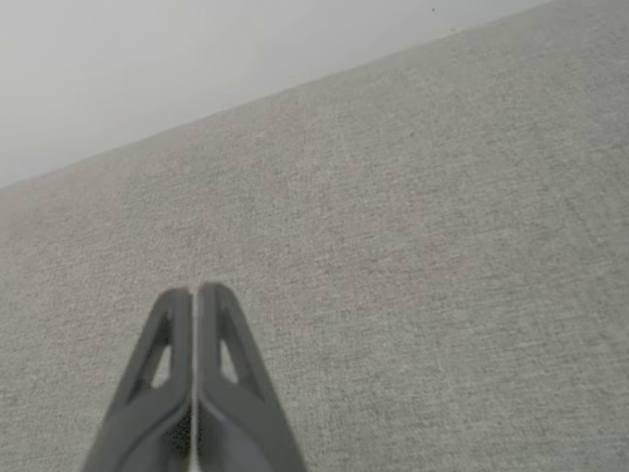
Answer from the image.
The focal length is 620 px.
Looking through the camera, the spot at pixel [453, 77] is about 0.349 meters away.
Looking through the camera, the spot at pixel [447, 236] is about 0.251 meters away.
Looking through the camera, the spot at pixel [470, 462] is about 0.190 meters away.
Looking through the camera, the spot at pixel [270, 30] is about 0.561 meters away.
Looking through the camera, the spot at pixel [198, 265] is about 0.278 meters away.
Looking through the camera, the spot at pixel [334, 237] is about 0.268 meters away.
